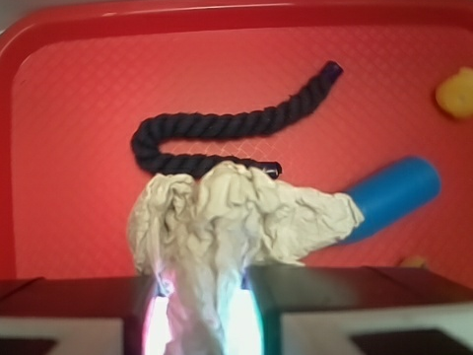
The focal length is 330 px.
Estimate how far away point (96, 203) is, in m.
0.238
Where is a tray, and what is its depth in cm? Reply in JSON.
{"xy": [67, 116], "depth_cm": 24.3}
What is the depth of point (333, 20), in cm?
24.3
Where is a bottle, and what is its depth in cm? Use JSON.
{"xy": [392, 196], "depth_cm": 20.8}
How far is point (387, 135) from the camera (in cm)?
24.0
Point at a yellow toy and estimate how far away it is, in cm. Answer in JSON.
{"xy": [462, 93], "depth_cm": 22.2}
